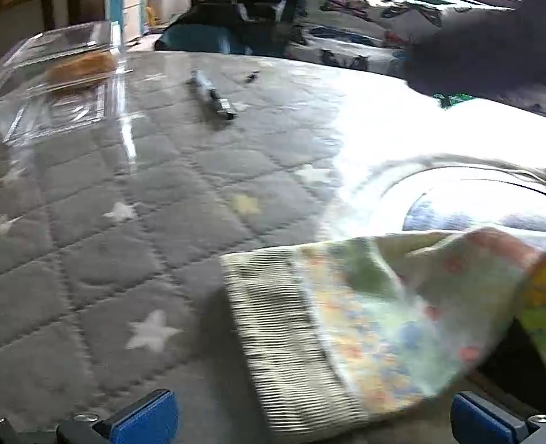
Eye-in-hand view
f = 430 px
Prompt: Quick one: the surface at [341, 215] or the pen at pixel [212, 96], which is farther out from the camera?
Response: The pen at pixel [212, 96].

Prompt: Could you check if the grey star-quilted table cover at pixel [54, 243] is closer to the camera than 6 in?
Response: No.

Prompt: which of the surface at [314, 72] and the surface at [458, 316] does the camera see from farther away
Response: The surface at [314, 72].

